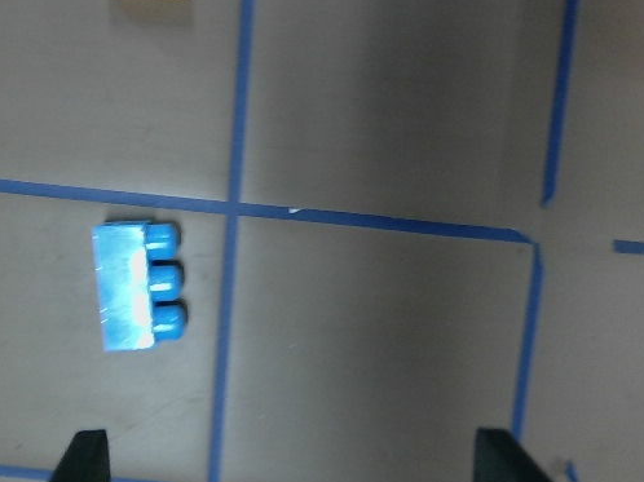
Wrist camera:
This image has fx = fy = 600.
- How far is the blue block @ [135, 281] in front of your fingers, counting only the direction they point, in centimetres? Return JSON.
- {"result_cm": 28}
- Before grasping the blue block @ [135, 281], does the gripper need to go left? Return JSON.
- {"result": true}
